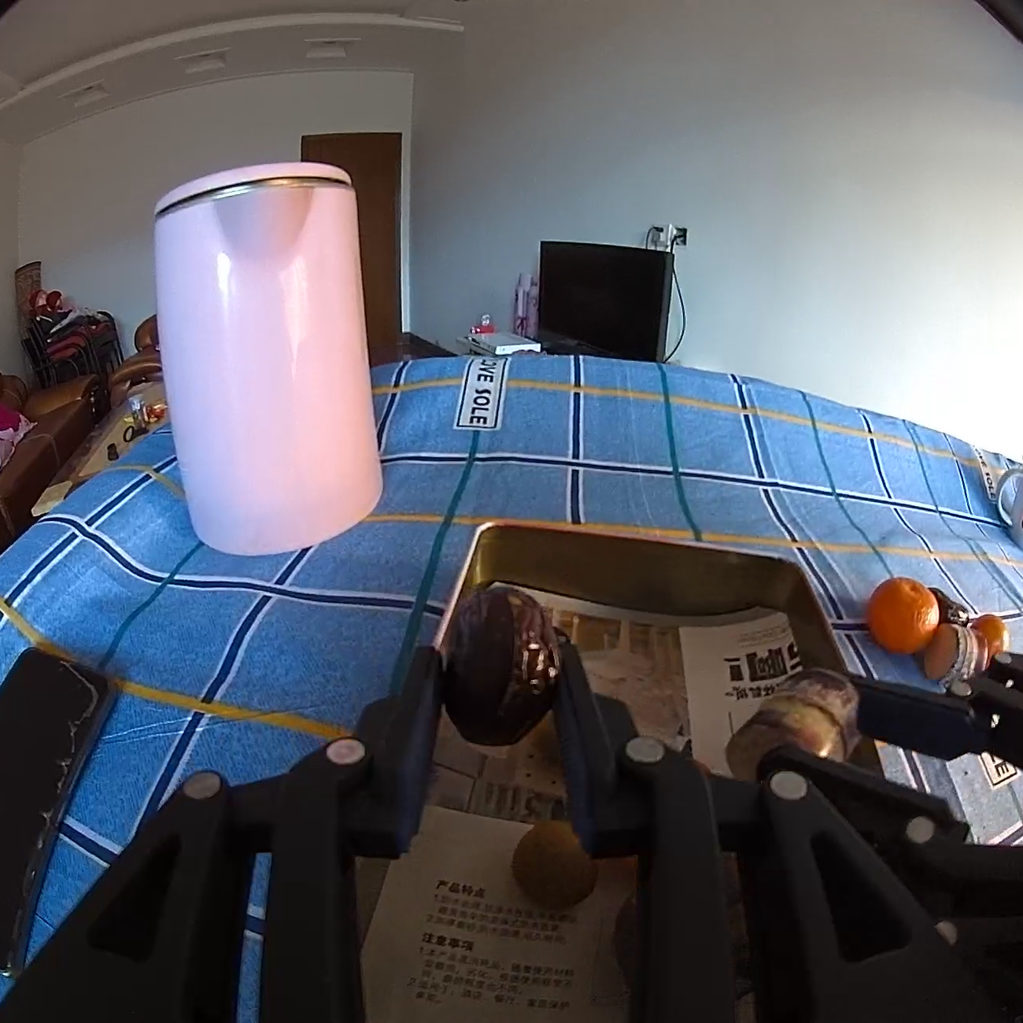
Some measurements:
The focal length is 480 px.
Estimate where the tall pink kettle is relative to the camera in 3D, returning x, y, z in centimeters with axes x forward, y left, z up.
(20.7, 11.4, 9.1)
